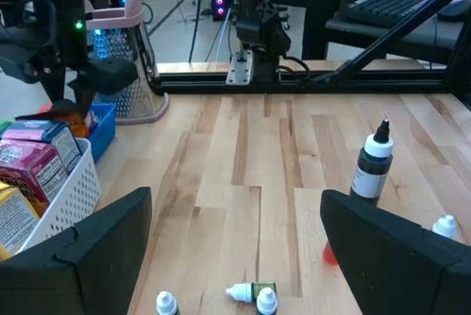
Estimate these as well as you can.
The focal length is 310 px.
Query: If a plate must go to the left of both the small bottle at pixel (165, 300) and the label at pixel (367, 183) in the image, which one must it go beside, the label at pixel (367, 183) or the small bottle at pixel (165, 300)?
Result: the small bottle
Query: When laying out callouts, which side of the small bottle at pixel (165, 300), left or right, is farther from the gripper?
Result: left
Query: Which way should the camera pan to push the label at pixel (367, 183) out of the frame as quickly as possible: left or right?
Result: left
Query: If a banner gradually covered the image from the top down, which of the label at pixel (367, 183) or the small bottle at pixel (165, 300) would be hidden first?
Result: the label
